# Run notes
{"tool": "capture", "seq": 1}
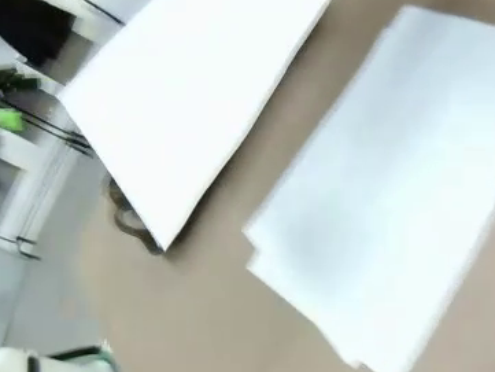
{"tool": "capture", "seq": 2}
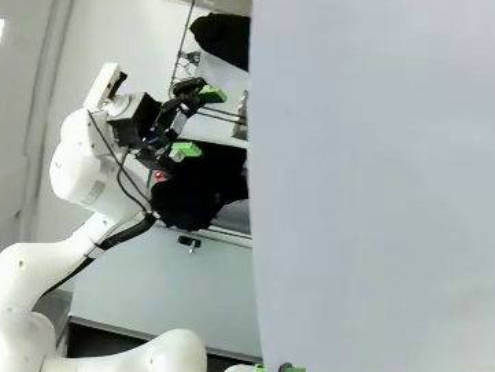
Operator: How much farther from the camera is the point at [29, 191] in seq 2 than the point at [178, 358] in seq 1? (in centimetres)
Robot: 396.5 cm.
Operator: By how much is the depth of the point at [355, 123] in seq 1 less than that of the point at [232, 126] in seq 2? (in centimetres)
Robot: 414.2 cm.
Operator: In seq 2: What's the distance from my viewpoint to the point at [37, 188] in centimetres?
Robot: 450.6 cm.
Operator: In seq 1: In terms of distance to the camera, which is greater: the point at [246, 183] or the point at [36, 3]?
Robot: The point at [36, 3].
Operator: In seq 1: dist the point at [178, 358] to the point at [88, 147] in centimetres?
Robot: 399.8 cm.
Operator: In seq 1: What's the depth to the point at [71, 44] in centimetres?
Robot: 406.0 cm.
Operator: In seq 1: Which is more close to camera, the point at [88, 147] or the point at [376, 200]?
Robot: The point at [376, 200].
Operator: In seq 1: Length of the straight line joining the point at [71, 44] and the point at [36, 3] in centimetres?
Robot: 53.0 cm.
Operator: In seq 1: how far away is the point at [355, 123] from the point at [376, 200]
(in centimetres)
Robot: 9.6 cm.
